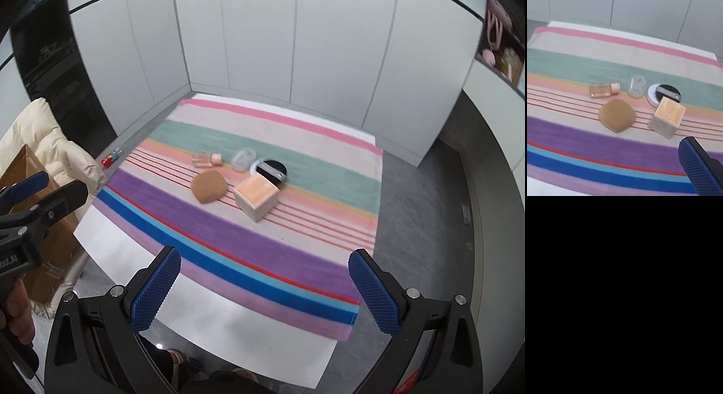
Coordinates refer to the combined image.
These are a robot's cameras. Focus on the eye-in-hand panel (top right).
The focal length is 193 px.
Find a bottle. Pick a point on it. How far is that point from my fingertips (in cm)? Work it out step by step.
Where the fingertips would meet: pixel (596, 134), depth ≈ 13.1 cm
Bottle: pixel (603, 89), depth ≈ 39.2 cm
Ahead = object depth − fingertip depth = 39.2 − 13.1 = 26.1 cm
Right of the fingertips ≈ 1.3 cm
Down from the fingertips ≈ -2.4 cm
Distance = √(ahead² + right² + down²) = √(26.1² + 1.3² + (-2.4)²) = 26.2 cm
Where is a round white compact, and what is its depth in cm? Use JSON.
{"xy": [652, 96], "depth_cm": 39.2}
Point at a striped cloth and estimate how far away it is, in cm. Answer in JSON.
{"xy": [568, 137], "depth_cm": 33.4}
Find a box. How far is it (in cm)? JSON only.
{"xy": [667, 117], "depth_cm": 32.0}
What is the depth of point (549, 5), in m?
1.35
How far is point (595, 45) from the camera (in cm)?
51.4
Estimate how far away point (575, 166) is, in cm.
29.9
